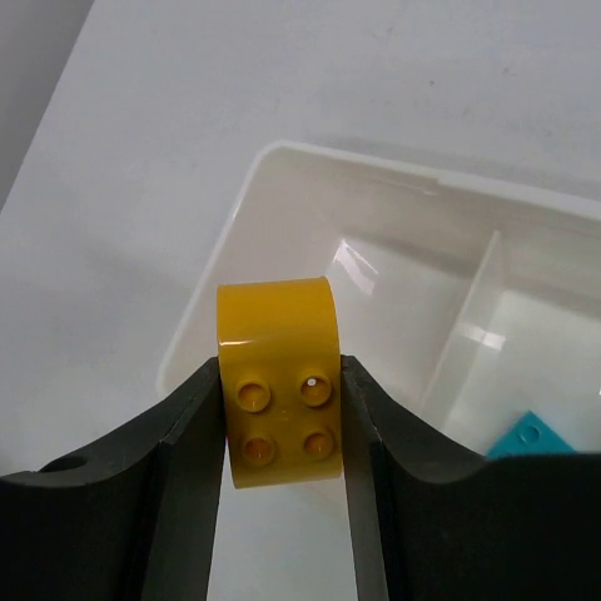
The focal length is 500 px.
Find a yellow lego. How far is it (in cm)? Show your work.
Position in the image: (277, 326)
Endpoints: (272, 283), (292, 481)
Apparent size = √((292 − 272)² + (481 − 283)²) = 199 px
Real size ≈ 5.4 cm
Depth = focal length × real size / apparent size = 500 × 5.4 / 199 = 13.6 cm
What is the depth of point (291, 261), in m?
0.286
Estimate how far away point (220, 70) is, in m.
0.413
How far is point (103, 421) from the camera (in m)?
0.380
